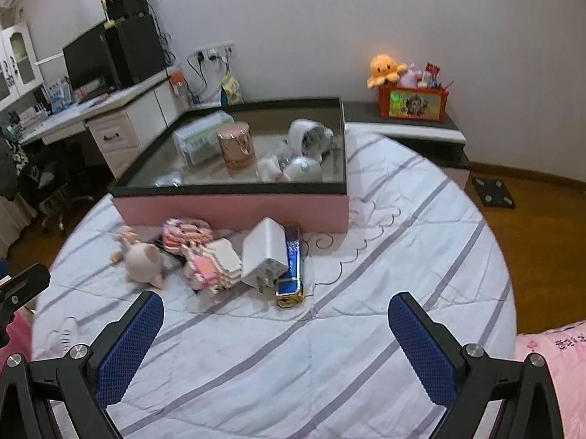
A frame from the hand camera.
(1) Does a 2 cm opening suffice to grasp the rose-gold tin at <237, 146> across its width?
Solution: No.
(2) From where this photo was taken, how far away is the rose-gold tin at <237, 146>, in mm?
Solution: 346 mm or so.
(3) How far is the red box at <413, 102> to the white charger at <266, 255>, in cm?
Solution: I'd say 117 cm.
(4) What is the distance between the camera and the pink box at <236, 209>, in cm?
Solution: About 27 cm.
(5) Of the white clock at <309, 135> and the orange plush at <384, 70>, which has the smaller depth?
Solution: It looks like the white clock is nearer.
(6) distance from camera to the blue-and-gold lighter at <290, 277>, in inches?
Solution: The depth is 9 in.
